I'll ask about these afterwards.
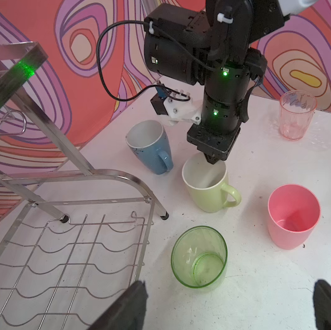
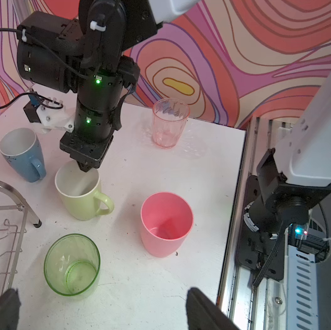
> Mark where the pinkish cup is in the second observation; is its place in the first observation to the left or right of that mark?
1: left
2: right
2
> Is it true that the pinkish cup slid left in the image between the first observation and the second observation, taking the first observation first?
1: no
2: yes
2
